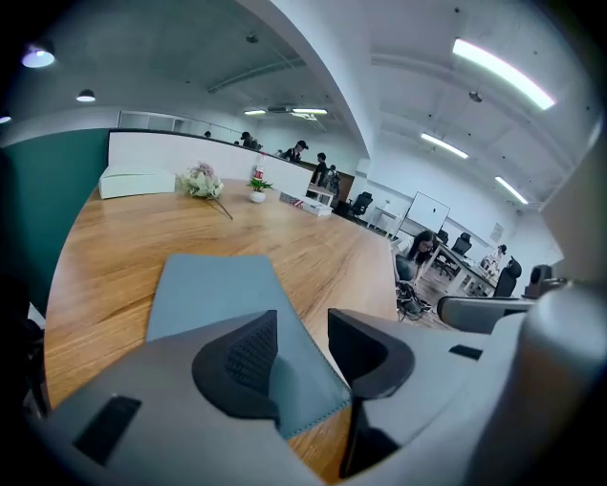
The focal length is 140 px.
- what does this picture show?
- a gripper is held over a wooden table with a flat blue-gray item on it, in an office with people in the background.
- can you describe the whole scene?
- it's a wide, fisheye-style view of an office with white walls and bright ceiling lights. in front is a wooden table with a flat blue-gray item, a bunch of pale flowers, a small potted plant and a white box, with the gripper's jaws reaching in from the bottom. several people, desks, chairs and a whiteboard can be seen further back.
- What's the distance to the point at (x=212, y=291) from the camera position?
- Looks like 0.5 feet.
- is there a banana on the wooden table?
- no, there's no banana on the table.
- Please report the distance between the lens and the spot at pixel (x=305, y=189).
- It's 5.5 feet away.
